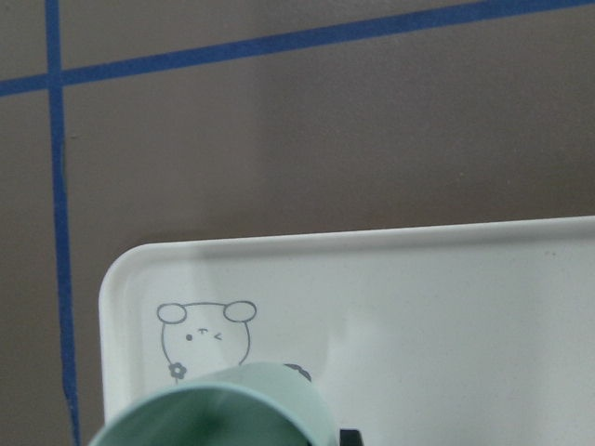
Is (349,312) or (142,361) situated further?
(142,361)

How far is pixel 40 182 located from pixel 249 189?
0.139 metres

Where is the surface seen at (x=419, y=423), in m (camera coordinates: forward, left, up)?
(0.227, -0.065, -0.107)

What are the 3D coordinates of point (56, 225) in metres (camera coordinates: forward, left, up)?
(0.271, 0.153, -0.002)

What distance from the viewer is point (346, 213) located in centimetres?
23.8

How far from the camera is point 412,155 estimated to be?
0.759 feet

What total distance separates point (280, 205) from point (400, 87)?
92 mm

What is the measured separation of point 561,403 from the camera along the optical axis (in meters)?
0.215

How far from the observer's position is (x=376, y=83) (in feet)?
0.769

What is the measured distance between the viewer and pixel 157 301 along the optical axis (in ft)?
0.832

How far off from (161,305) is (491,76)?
22.3 centimetres

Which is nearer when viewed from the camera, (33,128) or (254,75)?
(254,75)

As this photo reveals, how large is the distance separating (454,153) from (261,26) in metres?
0.130

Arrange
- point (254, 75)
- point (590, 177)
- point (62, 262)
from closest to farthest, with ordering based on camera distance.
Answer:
point (590, 177), point (254, 75), point (62, 262)

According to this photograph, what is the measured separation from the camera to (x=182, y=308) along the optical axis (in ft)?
0.823

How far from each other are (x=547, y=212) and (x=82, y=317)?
0.274 metres

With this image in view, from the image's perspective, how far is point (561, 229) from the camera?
0.696ft

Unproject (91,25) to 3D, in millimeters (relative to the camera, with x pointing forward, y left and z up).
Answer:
(266, 128, 122)

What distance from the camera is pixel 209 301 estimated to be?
24.8 cm

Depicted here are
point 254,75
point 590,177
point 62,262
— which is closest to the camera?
point 590,177

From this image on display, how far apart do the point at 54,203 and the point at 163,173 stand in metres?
0.076

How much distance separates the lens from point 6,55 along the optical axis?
27.8 centimetres

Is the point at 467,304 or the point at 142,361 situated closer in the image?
the point at 467,304
